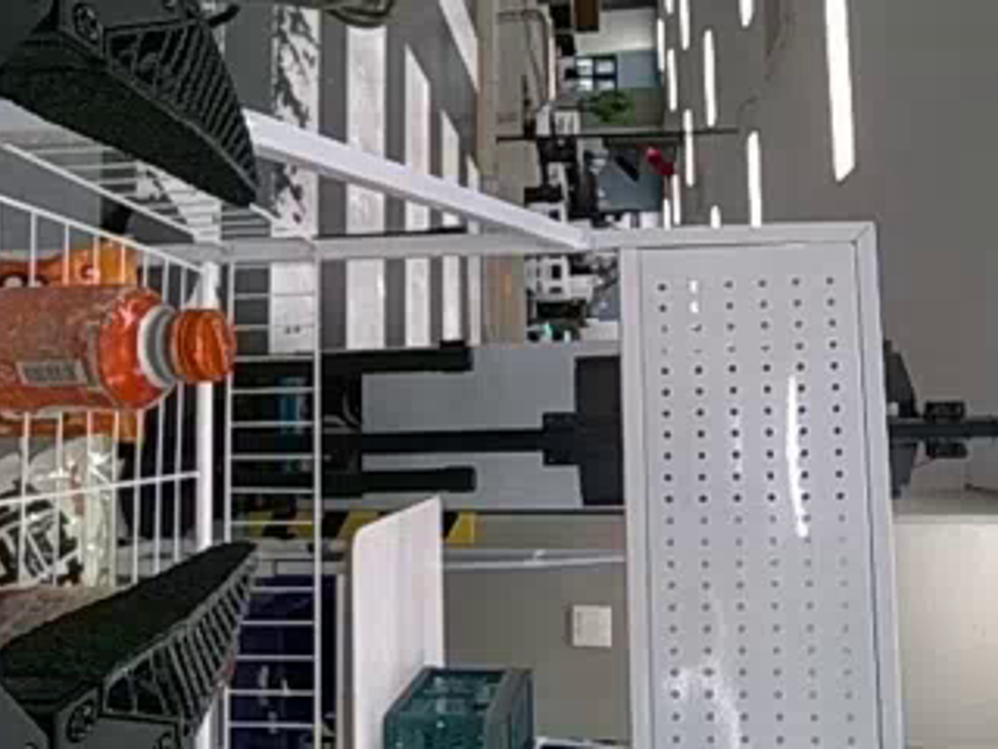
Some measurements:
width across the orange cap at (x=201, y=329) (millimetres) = 32
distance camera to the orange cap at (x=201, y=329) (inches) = 13.1
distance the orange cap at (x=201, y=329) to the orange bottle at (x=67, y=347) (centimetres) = 6.0
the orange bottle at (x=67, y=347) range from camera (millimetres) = 319
